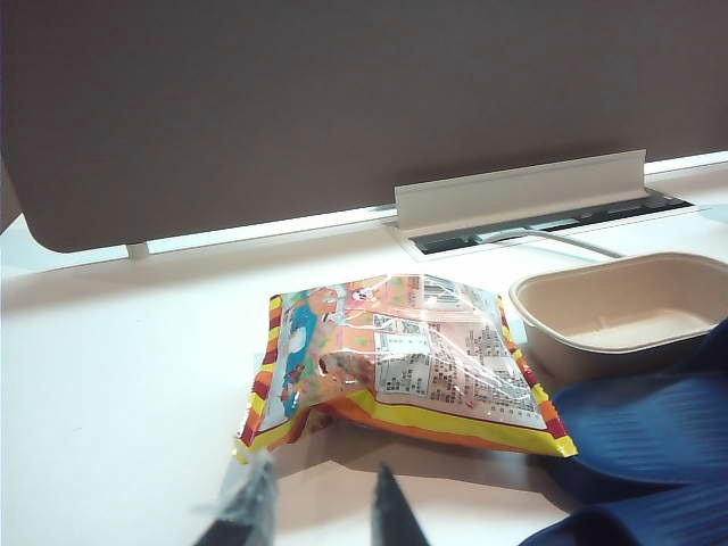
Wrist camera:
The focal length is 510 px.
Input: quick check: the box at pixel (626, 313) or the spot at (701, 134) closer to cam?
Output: box at pixel (626, 313)
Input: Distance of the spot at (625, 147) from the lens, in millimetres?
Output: 748
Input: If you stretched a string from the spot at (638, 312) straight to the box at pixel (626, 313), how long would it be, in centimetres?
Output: 1.1
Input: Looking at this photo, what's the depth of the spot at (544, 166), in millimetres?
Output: 684
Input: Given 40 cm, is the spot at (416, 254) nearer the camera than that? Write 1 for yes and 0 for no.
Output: 0
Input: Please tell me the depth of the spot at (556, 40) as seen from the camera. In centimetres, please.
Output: 64.5
